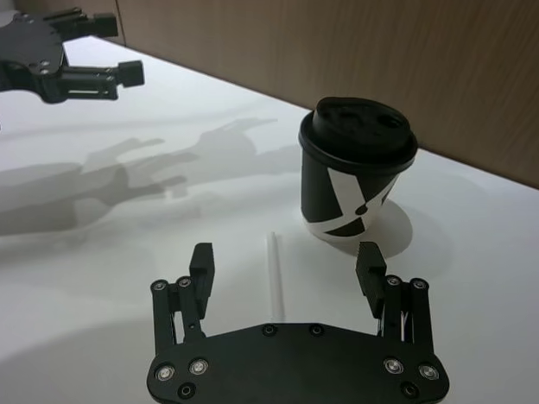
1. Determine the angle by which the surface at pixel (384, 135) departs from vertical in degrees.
89 degrees
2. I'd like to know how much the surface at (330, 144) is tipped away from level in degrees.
72 degrees
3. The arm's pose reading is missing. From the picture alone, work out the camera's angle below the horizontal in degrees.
43 degrees
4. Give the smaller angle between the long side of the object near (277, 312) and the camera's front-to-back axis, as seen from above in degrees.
8 degrees
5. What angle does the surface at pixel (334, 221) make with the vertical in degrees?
8 degrees
